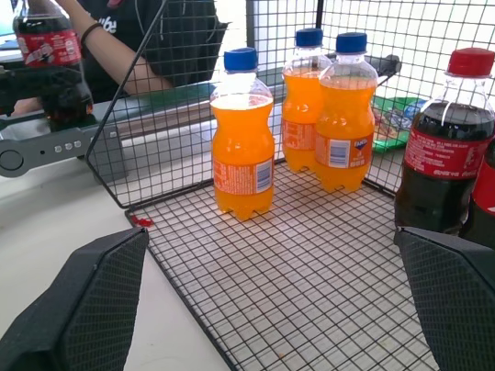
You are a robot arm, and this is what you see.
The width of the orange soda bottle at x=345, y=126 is 0.05m.
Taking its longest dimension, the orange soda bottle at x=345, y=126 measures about 0.15m.
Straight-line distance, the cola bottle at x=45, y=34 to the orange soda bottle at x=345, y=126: 0.34m.
